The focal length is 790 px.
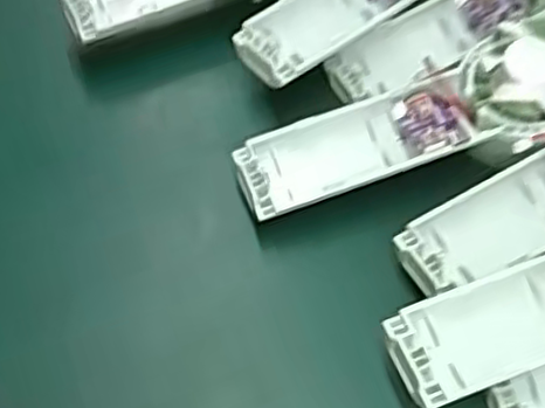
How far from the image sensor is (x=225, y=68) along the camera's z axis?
44.0cm

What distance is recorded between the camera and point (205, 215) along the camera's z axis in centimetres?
39.9

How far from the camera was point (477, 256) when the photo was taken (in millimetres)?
351

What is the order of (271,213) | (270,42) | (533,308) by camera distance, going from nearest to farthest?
(533,308) < (271,213) < (270,42)

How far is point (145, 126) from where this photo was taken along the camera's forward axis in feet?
1.423

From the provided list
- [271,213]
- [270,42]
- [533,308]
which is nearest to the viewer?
[533,308]

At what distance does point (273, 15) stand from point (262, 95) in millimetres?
42

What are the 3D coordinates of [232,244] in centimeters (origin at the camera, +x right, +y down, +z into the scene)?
(-2.0, 2.0, 38.8)

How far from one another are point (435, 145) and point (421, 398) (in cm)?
12.2

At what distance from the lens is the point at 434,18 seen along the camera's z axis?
1.393 ft

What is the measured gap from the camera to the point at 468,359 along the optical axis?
0.319 m

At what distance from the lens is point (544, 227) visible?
1.177ft

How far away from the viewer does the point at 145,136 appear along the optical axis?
43.1cm

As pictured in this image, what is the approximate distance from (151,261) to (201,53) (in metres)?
0.127

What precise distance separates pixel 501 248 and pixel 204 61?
19.5 centimetres

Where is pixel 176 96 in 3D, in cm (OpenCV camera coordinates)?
(-5.3, -5.9, 44.0)

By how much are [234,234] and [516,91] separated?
0.487 feet

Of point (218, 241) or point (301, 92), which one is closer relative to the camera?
point (218, 241)

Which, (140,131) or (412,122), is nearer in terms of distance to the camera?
(412,122)

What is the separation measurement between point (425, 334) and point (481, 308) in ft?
0.096

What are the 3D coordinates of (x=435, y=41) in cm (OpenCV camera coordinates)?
(8.7, -8.6, 42.8)

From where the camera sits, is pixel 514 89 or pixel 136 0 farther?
pixel 136 0

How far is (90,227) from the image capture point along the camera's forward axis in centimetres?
40.6
